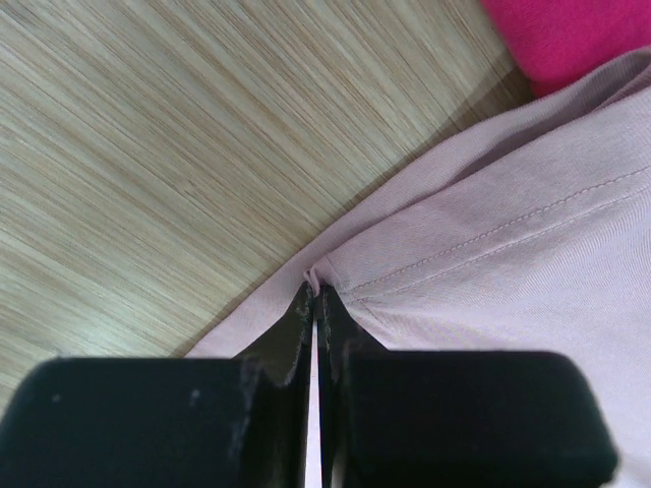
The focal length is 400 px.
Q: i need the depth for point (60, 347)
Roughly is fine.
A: Depth: 15 centimeters.
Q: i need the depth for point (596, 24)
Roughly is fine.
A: Depth: 10 centimeters.
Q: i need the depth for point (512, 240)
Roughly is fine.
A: Depth: 13 centimeters.
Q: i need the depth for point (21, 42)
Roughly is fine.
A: Depth: 10 centimeters.
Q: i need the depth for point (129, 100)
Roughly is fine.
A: Depth: 11 centimeters.
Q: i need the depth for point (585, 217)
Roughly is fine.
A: Depth: 13 centimeters.
